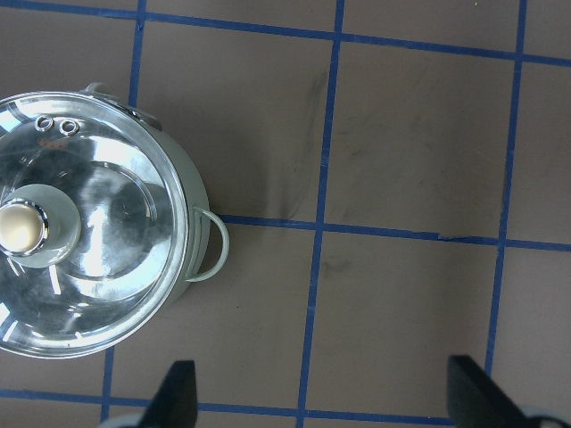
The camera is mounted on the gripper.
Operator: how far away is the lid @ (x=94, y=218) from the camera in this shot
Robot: About 0.395 m.
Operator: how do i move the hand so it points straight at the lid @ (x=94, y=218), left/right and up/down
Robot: Left: 0.198 m, then up: 0.032 m.
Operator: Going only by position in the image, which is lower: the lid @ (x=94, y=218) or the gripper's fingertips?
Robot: The gripper's fingertips.
